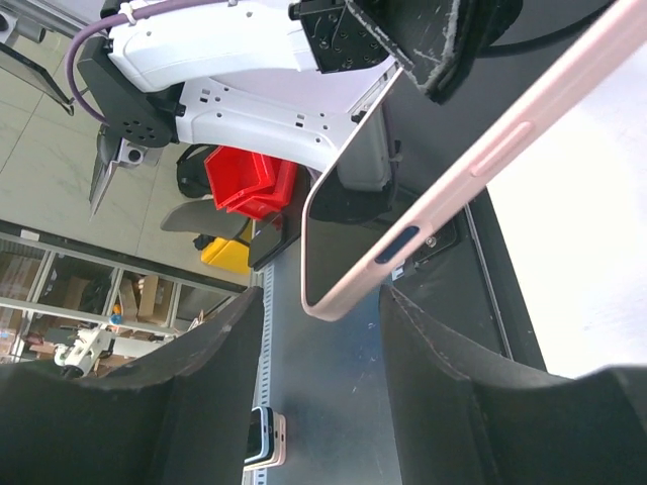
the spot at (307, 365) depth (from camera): 0.66 meters
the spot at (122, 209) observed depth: 2.67 meters
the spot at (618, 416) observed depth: 0.03 meters
